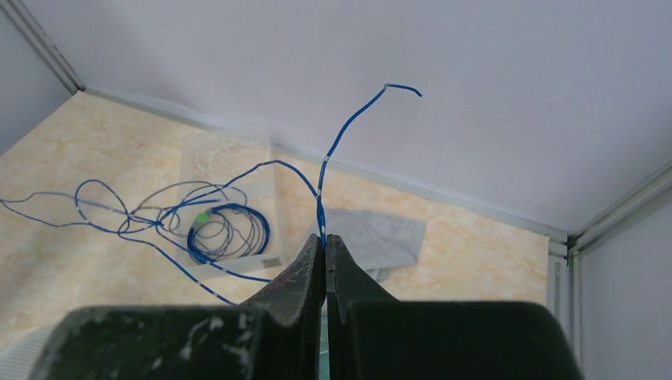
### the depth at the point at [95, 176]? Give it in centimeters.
69.6 centimeters.

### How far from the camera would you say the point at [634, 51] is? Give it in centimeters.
Somewhere near 38.5 centimeters.

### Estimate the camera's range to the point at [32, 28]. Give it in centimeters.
73.6 centimeters, roughly.

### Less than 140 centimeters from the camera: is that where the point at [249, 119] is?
Yes

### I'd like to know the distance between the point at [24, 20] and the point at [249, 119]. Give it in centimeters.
Approximately 51.5 centimeters.

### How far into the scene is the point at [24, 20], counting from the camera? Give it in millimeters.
Estimated at 718 millimeters.

